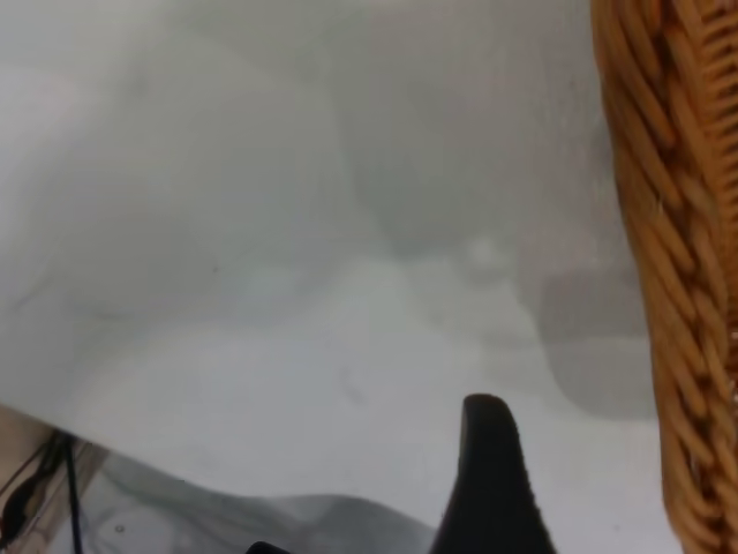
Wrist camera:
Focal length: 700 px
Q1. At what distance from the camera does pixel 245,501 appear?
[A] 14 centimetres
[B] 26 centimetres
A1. B

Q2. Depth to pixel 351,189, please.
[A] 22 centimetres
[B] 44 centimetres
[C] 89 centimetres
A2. A

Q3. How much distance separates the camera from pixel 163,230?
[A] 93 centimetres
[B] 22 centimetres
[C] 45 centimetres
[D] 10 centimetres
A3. B

